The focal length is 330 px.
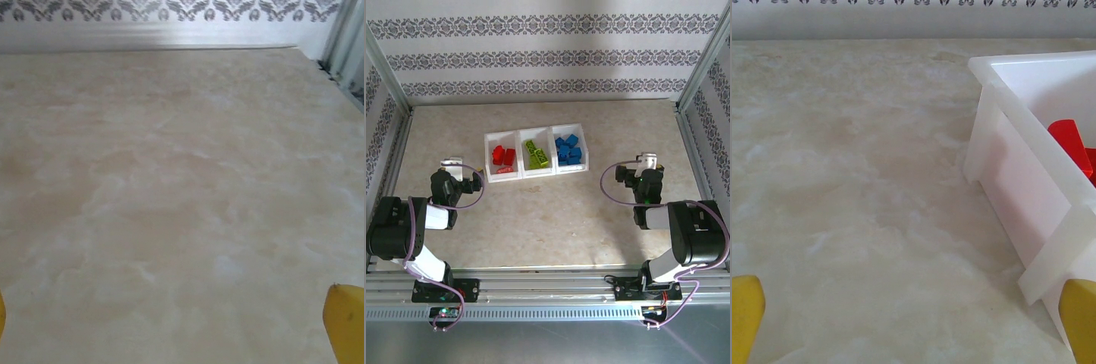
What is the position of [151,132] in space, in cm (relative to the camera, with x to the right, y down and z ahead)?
(-2.9, -4.5, 30.0)

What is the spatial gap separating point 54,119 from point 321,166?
246 millimetres

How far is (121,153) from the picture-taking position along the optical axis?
0.908 ft

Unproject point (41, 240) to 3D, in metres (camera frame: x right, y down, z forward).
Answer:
(-0.092, 0.039, 0.208)

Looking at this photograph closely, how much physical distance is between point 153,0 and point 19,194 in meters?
0.296

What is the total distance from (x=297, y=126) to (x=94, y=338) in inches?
10.23

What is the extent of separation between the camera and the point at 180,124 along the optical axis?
0.312 meters

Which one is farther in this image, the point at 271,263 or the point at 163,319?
the point at 271,263

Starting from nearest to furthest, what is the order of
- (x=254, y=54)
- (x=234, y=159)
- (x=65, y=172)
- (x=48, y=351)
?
1. (x=48, y=351)
2. (x=65, y=172)
3. (x=234, y=159)
4. (x=254, y=54)

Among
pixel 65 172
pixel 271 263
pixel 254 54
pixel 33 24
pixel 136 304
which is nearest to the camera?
pixel 136 304

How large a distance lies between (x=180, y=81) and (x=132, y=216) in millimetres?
204

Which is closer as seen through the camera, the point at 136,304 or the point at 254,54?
the point at 136,304

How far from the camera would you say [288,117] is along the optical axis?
33.3 centimetres

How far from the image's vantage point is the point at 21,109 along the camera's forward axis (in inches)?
12.30

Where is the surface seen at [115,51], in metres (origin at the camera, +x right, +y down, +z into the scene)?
(-0.089, -0.175, 0.428)

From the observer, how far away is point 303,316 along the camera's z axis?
18.7 cm

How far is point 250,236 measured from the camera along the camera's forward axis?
0.224 m

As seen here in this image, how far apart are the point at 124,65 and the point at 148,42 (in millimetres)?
63

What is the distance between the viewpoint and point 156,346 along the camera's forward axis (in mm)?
168

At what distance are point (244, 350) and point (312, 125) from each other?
231 millimetres

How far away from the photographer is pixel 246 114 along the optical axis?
1.089 feet

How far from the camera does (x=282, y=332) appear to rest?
0.590 feet
